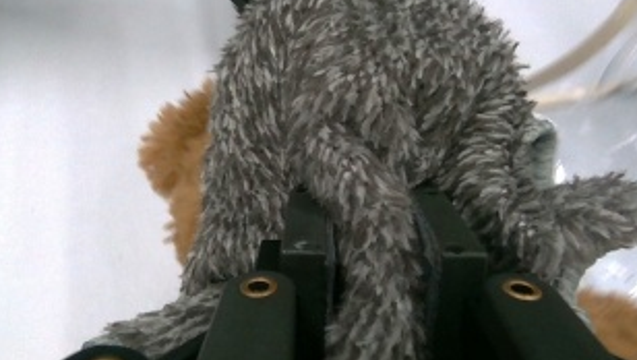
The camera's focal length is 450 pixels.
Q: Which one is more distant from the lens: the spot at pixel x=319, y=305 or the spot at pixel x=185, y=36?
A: spot at pixel x=185, y=36
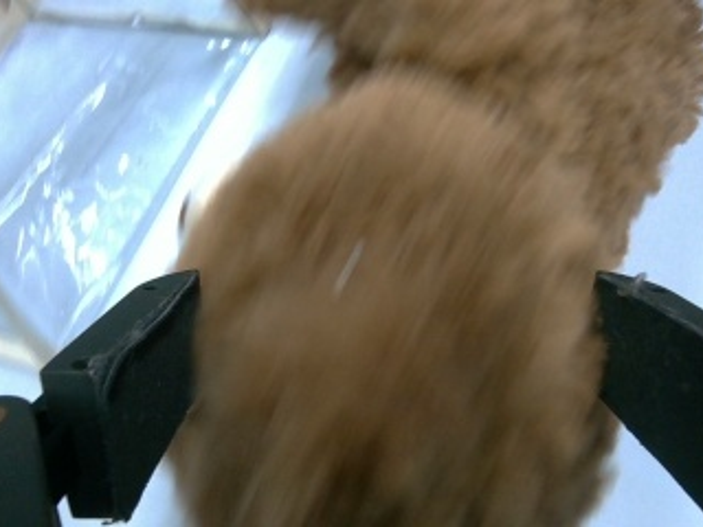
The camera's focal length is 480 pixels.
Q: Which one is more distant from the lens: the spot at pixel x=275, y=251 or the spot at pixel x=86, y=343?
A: spot at pixel x=275, y=251
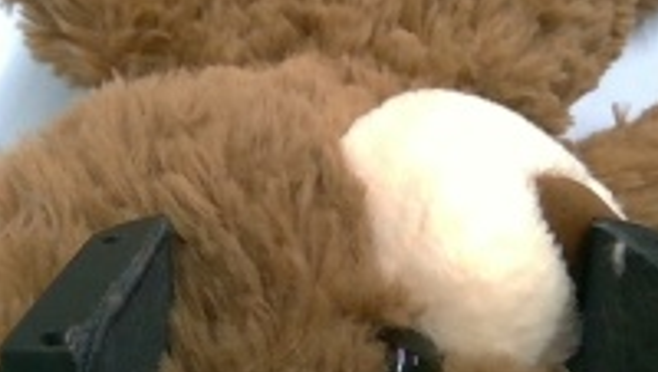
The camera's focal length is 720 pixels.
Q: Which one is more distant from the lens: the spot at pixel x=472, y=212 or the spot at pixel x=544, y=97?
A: spot at pixel x=544, y=97
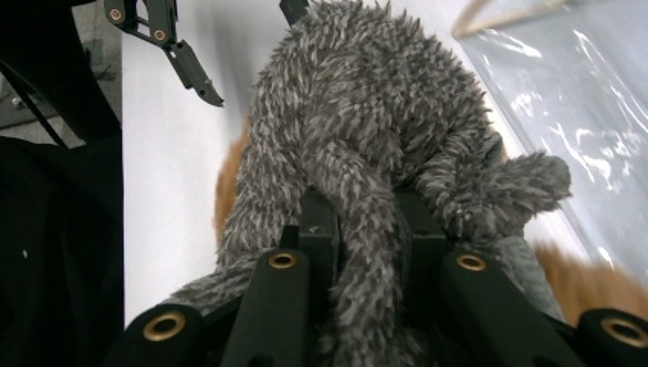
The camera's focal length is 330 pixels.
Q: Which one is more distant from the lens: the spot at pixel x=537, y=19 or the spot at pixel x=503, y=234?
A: spot at pixel x=537, y=19
